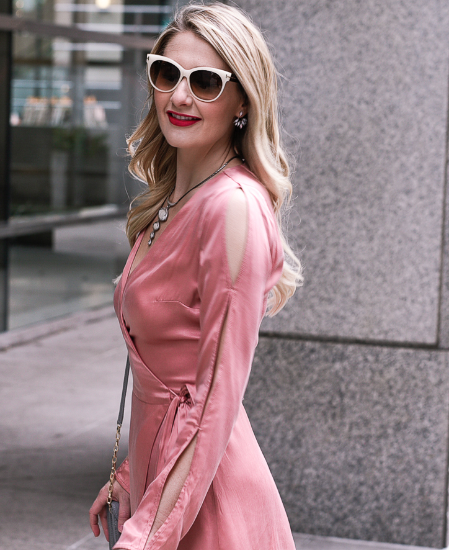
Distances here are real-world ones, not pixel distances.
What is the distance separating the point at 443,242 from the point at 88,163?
8241 mm

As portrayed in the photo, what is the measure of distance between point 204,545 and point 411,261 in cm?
315

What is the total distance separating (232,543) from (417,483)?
3177 mm

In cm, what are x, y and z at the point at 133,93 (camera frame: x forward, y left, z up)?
(1427, 113, 226)

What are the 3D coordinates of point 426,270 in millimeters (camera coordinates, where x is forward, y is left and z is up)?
(5225, -916, 21)

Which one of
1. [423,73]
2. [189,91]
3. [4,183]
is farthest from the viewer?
[4,183]

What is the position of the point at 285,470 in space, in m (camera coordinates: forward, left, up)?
(5.43, -0.29, -0.93)

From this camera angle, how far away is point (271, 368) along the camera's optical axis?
17.7 feet

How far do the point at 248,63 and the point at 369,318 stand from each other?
10.1 ft

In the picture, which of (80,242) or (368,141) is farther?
(80,242)

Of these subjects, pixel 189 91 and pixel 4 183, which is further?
pixel 4 183

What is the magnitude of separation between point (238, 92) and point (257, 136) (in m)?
0.10

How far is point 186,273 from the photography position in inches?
89.2

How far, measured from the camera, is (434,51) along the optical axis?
5.16m

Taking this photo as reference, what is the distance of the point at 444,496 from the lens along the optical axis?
17.3 feet

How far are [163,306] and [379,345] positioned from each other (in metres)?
3.13

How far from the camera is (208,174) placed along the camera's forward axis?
2426mm

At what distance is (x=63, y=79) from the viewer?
12.2m

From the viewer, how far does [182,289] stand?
2268 millimetres

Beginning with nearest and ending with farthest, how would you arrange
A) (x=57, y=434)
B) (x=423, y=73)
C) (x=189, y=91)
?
(x=189, y=91) → (x=423, y=73) → (x=57, y=434)

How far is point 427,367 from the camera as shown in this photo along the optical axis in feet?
17.2

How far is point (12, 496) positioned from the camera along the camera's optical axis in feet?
19.6

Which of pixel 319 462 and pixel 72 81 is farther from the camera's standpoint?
pixel 72 81
